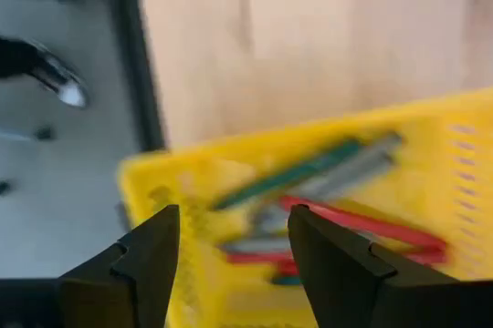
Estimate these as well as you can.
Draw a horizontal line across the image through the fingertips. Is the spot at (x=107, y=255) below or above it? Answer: below
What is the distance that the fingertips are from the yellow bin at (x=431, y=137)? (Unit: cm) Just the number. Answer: 10.1
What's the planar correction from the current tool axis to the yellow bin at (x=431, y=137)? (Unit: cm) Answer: 9.2 to the right, 2.1 up
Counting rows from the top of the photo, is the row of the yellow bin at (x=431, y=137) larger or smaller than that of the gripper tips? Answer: smaller
